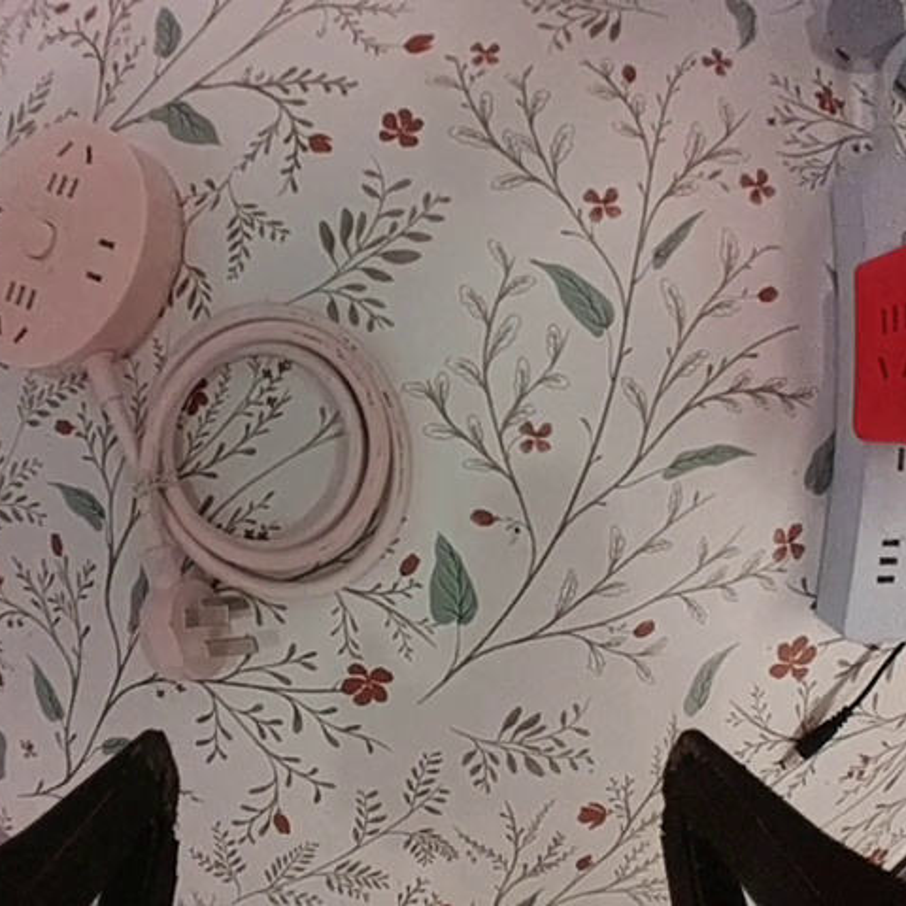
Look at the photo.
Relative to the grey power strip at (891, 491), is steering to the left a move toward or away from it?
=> Away from.
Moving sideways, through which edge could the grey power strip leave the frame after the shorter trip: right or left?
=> Right.
